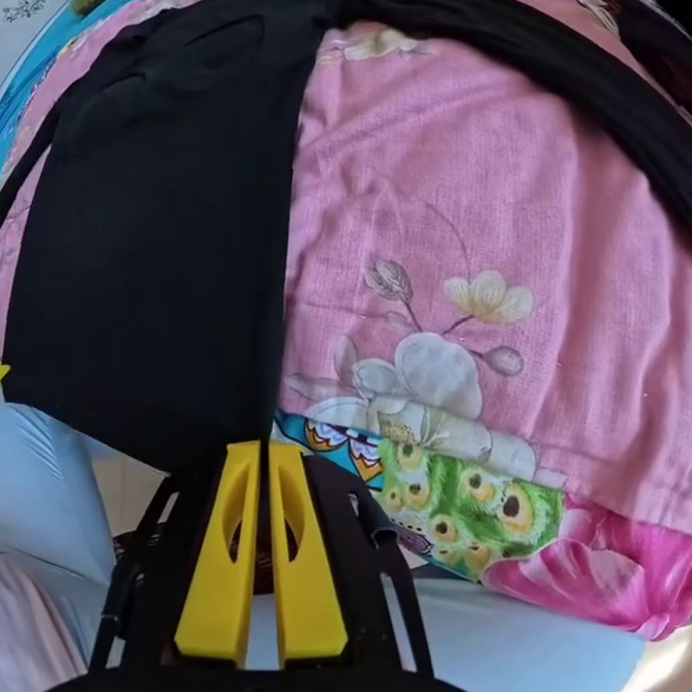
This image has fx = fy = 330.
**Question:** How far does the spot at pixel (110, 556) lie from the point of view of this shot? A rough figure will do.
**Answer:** 300 millimetres

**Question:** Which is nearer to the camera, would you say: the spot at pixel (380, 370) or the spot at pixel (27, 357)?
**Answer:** The spot at pixel (380, 370)

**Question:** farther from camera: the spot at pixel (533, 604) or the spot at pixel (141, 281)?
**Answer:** The spot at pixel (141, 281)

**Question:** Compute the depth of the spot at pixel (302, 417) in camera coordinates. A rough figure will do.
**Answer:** 222 millimetres

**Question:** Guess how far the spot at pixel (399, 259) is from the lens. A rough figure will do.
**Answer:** 205 millimetres

